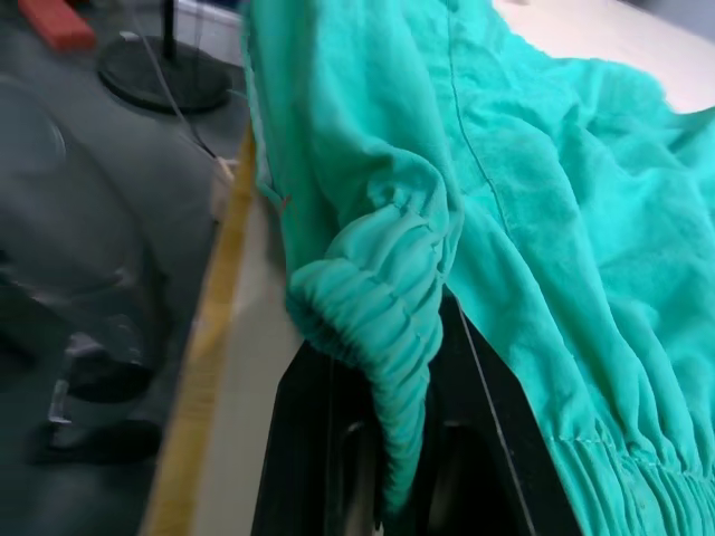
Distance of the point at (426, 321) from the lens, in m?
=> The camera is 0.062 metres from the point at (426, 321).
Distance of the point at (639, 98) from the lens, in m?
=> The camera is 0.236 metres from the point at (639, 98).
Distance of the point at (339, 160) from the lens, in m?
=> The camera is 0.086 metres from the point at (339, 160).
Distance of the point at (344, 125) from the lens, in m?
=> The camera is 0.087 metres from the point at (344, 125).
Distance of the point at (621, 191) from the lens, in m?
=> The camera is 0.162 metres from the point at (621, 191).
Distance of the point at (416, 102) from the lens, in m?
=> The camera is 0.091 metres from the point at (416, 102).
